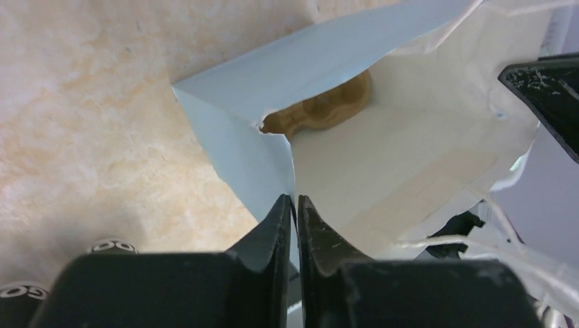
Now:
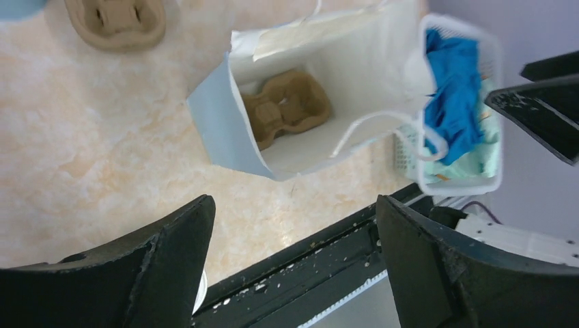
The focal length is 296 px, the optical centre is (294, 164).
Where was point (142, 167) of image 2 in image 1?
[69, 142]
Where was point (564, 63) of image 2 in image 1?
moved
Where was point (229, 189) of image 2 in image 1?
[197, 172]
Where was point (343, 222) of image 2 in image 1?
hidden
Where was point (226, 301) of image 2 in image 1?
hidden
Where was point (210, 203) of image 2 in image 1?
on the gripper
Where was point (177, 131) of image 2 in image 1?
[123, 91]
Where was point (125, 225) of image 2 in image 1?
[49, 219]
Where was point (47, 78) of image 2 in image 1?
out of view
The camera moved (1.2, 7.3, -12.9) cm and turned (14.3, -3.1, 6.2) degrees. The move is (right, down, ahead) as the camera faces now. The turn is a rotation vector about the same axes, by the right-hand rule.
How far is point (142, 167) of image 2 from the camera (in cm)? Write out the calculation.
Same point in image 1: (69, 142)
Lens distortion: small
With the camera's turn undone = (69, 142) rotated by (-14.3, 3.1, -6.2) degrees = (92, 239)
Shift in y = 239 - 167 = 72 px
Pixels from centre = 239 - 164 = 75 px
Depth = (focal length · move down - pixels from centre · move ahead) / shift = (296 · 7.3 - 75 · (-12.9)) / 72 = (2160.8 - (-967.5)) / 72 = 3128.3 / 72 = 43.4 cm
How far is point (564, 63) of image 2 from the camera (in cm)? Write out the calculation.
Same point in image 1: it moved, so can't triangulate
Depth by eye ≈ 26.0 cm
